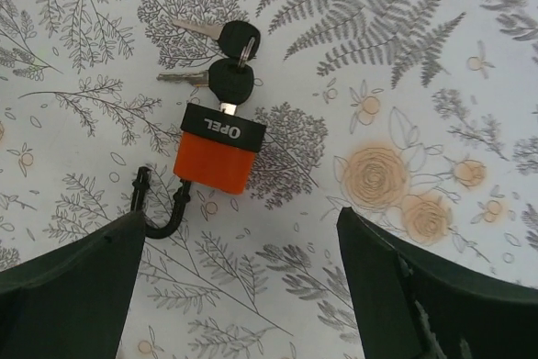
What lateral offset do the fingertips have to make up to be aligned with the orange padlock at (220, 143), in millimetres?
Left: 12 mm
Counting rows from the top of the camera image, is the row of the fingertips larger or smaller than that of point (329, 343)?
Smaller
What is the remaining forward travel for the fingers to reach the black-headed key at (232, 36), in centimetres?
11.7 cm
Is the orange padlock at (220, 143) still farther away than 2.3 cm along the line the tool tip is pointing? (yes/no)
Yes
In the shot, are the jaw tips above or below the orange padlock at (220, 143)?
Below
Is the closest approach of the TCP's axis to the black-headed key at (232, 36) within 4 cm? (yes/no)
Yes
